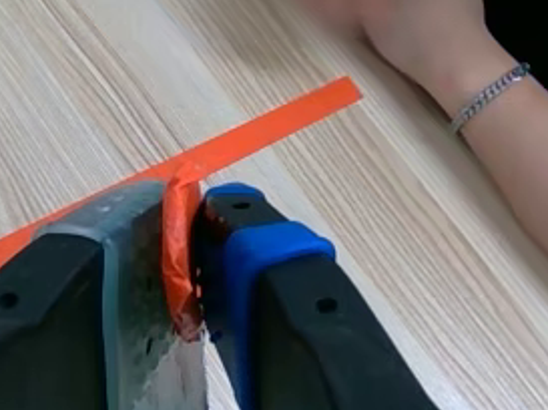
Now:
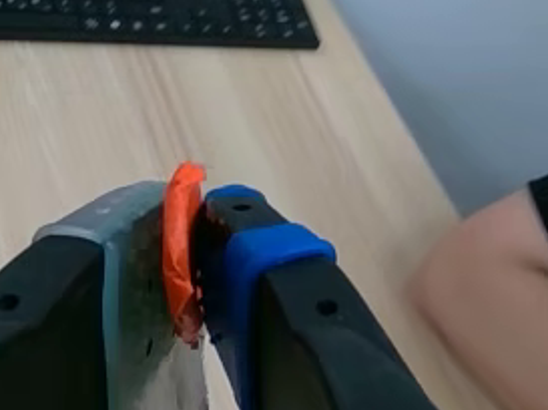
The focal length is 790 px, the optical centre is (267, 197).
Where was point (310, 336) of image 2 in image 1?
on the gripper
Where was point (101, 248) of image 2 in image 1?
on the gripper
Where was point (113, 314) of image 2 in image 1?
on the gripper
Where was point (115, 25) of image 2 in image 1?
out of view
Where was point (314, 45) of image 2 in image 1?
out of view
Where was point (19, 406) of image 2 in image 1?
on the gripper
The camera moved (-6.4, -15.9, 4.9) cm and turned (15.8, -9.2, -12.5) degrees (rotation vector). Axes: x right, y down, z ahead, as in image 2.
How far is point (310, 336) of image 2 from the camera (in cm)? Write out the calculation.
In image 1: it moves with the camera, so can't triangulate
Depth by eye ≈ 8.4 cm
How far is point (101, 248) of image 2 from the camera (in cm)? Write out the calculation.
In image 1: it moves with the camera, so can't triangulate
Depth by eye ≈ 10.2 cm
